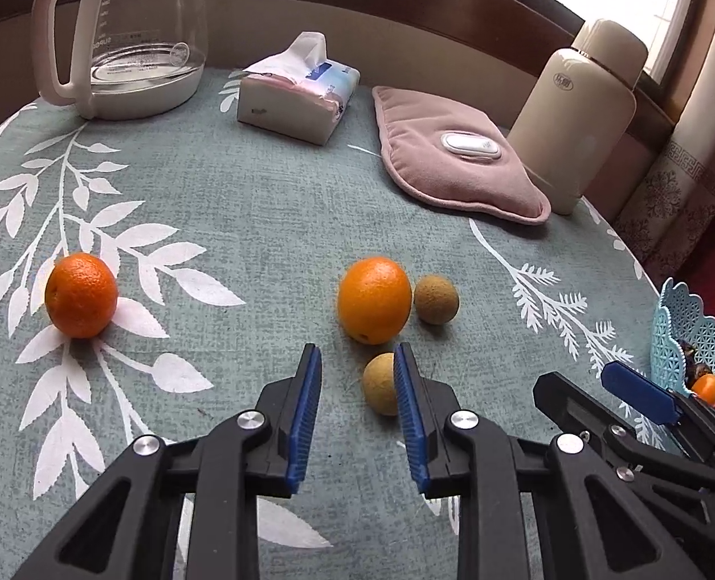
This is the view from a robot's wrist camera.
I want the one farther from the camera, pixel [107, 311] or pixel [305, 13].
pixel [305, 13]
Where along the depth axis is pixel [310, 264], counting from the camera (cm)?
20.2
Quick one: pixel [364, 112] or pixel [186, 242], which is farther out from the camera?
pixel [364, 112]
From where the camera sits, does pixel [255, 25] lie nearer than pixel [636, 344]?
no
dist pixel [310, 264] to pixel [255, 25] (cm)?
41.1
